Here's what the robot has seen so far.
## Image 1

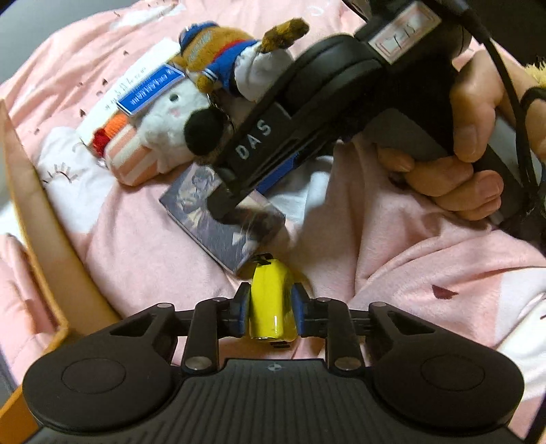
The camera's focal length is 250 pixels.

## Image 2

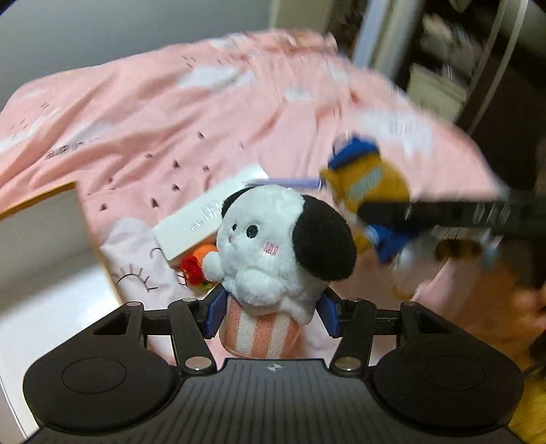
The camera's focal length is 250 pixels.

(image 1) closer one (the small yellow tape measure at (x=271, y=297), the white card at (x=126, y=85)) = small yellow tape measure
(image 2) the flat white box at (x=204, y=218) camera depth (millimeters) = 293
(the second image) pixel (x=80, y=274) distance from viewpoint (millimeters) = 240
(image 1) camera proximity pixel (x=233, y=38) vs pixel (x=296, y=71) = pixel (x=296, y=71)
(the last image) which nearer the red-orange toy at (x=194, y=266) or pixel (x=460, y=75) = red-orange toy at (x=194, y=266)
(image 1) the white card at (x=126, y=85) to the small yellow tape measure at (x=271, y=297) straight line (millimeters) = 287
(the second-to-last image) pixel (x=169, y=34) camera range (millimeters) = 361
